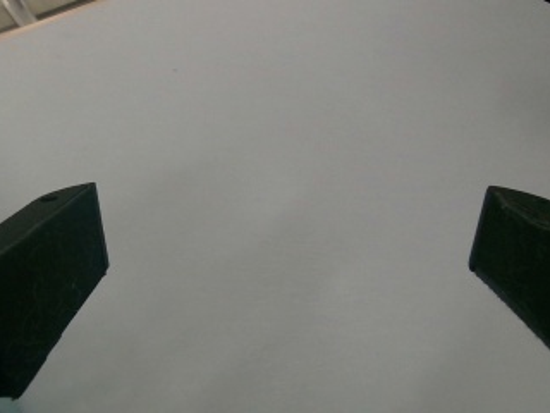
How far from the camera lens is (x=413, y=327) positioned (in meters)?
0.203

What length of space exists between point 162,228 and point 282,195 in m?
0.078

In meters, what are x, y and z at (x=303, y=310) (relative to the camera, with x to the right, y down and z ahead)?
(0.015, 0.056, 0.202)

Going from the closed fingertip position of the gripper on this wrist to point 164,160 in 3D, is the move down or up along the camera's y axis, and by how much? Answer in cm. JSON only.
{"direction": "up", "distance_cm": 3.7}

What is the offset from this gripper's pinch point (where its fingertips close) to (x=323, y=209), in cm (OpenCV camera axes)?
(2.4, -0.5, 12.5)

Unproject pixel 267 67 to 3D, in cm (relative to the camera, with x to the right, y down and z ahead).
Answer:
(-0.7, -11.6, 31.0)

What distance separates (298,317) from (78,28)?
318mm

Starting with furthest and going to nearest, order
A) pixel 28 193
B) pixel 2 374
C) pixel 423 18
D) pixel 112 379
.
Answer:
pixel 423 18 > pixel 28 193 > pixel 112 379 > pixel 2 374

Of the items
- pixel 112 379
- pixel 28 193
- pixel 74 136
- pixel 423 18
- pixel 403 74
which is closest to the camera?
pixel 112 379

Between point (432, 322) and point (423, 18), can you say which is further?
point (423, 18)

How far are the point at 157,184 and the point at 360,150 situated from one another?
142 mm

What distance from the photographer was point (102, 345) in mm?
184

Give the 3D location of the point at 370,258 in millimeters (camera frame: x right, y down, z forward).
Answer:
(56, 31, 222)

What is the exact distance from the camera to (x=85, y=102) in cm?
27.7

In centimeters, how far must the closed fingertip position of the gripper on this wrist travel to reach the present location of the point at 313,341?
10.4

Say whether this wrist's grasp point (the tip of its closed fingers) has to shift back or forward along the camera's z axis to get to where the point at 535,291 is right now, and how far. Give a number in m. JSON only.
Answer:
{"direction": "back", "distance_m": 0.039}

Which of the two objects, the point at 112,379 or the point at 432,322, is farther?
the point at 432,322

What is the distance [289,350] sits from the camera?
0.191m

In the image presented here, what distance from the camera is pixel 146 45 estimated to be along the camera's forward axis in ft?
1.045

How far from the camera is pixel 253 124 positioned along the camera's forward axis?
273 mm

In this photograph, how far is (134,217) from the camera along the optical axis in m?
0.225

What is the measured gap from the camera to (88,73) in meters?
0.295

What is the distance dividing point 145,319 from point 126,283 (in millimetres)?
24

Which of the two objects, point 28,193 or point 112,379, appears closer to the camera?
point 112,379

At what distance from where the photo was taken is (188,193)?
0.779ft

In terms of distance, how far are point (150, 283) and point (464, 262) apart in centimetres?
18.3

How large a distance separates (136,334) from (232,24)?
11.10 inches
